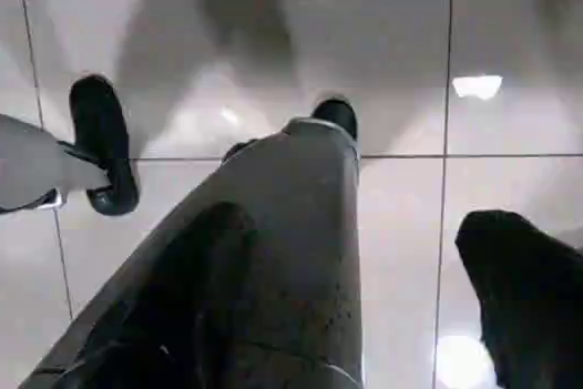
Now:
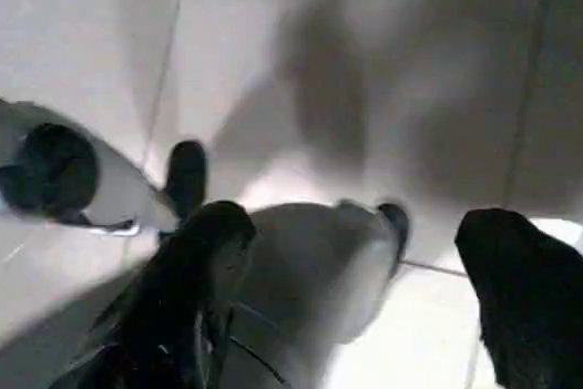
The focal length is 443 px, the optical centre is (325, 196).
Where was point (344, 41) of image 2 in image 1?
out of view
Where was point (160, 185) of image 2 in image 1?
[70, 137]
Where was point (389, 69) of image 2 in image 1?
out of view
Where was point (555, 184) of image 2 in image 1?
[494, 43]
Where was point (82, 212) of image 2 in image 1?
out of view
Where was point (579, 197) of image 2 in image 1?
[519, 53]
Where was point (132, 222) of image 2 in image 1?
[53, 192]
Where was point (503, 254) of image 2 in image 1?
on the gripper
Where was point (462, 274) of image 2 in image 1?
[417, 156]
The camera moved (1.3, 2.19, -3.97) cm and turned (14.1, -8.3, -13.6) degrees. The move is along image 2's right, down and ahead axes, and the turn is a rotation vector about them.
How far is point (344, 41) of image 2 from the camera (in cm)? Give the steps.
Match in image 1: out of view, so can't triangulate
Depth ≈ 65.1 cm
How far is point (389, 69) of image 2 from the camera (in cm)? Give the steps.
Match in image 1: out of view, so can't triangulate
Depth ≈ 63.4 cm
